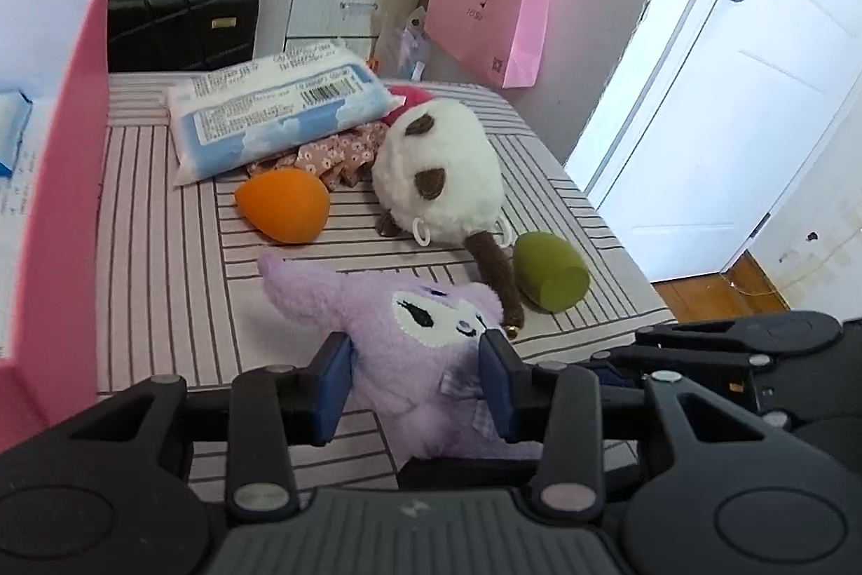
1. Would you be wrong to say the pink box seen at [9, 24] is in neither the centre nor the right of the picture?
no
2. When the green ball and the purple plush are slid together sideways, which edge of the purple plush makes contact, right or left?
right
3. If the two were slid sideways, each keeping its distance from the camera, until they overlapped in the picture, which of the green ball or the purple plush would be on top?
the purple plush
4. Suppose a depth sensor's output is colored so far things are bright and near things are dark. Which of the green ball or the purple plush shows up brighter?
the green ball
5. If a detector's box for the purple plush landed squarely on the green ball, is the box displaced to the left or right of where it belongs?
right
